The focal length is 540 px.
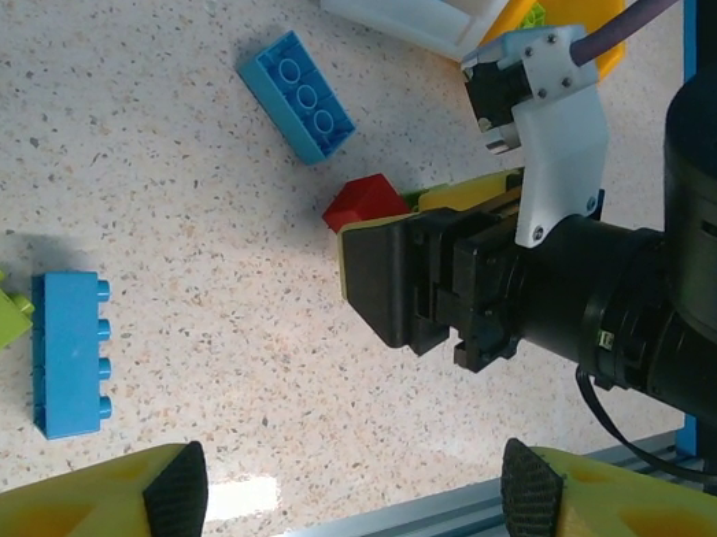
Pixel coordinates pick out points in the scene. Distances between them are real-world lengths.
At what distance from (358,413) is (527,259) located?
0.17 m

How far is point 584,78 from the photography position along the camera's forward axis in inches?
6.85

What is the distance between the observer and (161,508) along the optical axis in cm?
7.1

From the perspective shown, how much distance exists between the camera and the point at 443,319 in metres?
0.22

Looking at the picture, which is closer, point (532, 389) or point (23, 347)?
point (23, 347)

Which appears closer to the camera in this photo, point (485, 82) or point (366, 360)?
point (485, 82)

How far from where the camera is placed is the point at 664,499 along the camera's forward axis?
0.228ft

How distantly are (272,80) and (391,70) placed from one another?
0.382ft

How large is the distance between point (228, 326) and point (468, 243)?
14.2 cm

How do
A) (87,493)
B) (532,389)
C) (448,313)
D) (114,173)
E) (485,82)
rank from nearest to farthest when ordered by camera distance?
(87,493), (485,82), (448,313), (114,173), (532,389)

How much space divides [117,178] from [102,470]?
19.8 centimetres

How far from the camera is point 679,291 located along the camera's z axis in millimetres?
149

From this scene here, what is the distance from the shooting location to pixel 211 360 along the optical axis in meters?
0.27

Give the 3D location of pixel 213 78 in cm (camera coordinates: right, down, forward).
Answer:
(-7.6, -9.9, 27.8)

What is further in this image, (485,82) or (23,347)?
(23,347)

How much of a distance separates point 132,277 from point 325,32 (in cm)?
18.9

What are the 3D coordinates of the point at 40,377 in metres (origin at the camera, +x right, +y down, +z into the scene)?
(-0.126, 0.043, 0.206)

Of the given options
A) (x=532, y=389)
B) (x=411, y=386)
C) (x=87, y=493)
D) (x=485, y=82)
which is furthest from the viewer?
(x=532, y=389)

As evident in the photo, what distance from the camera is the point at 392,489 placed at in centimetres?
34.7

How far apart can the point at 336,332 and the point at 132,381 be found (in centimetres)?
12.1

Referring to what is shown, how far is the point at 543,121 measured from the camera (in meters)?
0.19

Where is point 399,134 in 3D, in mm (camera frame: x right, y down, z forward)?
(28, -90, 364)

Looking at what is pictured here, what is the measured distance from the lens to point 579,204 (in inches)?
8.48
